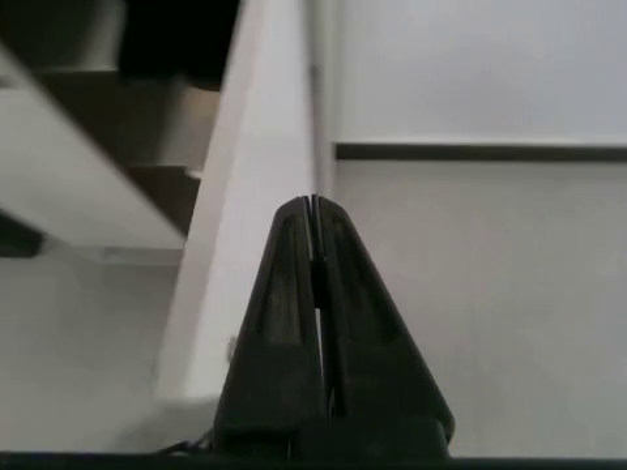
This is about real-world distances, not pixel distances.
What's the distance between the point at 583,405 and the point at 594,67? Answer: The point at 594,67 lies at a distance from the point at 583,405 of about 25.6 in.
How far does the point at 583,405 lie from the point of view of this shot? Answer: The camera is separated from the point at 583,405 by 35.1 in.
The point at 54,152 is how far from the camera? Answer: The point at 54,152 has a depth from the camera of 22.2 in.
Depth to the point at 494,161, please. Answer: The camera's distance to the point at 494,161 comes out to 41.2 in.
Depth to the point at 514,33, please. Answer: From the lens, the point at 514,33 is about 29.7 in away.
